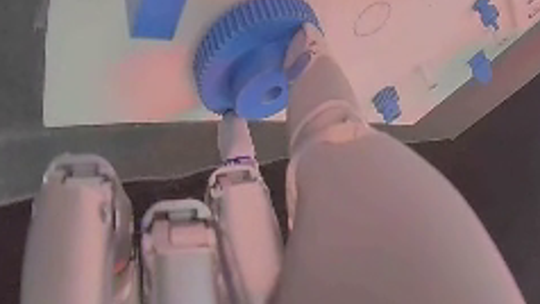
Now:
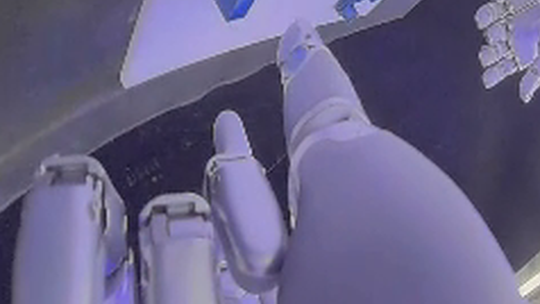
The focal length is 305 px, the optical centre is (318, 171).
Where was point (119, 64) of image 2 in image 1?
[37, 92]
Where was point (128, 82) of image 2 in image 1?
[52, 121]
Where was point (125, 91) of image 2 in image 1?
[61, 134]
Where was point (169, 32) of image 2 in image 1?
[103, 63]
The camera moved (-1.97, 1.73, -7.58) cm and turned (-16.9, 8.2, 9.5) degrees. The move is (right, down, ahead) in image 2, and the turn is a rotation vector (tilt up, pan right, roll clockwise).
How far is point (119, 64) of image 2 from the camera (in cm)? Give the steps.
Same point in image 1: (37, 92)
Lens distortion: too large to triangulate
Estimated depth: about 13.9 cm
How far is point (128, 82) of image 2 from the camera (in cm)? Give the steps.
Same point in image 1: (52, 121)
Lens distortion: too large to triangulate
Estimated depth: about 15.7 cm
